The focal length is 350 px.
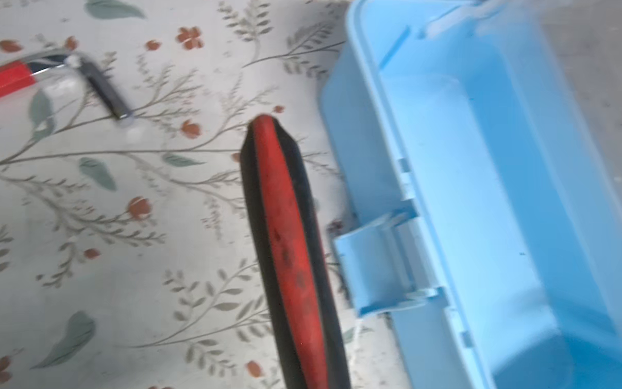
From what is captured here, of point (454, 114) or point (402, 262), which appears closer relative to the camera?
point (402, 262)

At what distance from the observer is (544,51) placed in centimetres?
19.3

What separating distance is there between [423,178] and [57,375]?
0.241 metres

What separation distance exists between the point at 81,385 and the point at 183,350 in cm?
4.5

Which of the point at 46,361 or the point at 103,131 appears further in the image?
the point at 103,131

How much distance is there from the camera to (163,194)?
0.650 ft

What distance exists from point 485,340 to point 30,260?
272 millimetres

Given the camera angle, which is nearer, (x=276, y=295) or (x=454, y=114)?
(x=276, y=295)

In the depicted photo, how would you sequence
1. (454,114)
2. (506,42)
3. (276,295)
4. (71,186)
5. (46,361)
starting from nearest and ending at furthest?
(276,295)
(46,361)
(71,186)
(506,42)
(454,114)

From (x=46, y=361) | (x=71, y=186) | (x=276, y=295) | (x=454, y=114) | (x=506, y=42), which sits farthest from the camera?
(x=454, y=114)

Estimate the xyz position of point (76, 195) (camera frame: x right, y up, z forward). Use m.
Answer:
(-0.120, -0.001, 0.184)

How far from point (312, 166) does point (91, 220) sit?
0.128 meters

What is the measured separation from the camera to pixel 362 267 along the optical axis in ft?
0.673

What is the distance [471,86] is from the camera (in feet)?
0.975

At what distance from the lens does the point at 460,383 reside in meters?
0.160

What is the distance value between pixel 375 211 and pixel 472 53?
0.159 meters

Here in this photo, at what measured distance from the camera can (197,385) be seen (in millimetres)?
174

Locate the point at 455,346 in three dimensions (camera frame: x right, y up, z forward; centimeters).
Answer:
(6.5, -6.5, 15.0)

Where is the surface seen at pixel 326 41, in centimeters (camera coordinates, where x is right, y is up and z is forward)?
(1.3, 10.8, 27.1)

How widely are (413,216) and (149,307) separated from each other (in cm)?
14.0

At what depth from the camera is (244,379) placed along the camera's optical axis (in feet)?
0.594

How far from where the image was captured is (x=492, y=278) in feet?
0.827

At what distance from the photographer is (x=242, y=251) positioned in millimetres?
202
